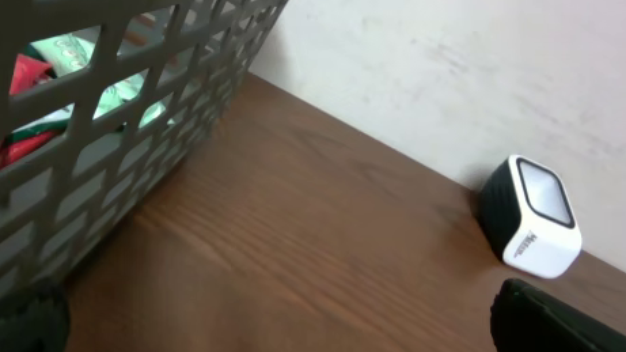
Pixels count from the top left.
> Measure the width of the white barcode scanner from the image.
I'd estimate 10.3 centimeters.
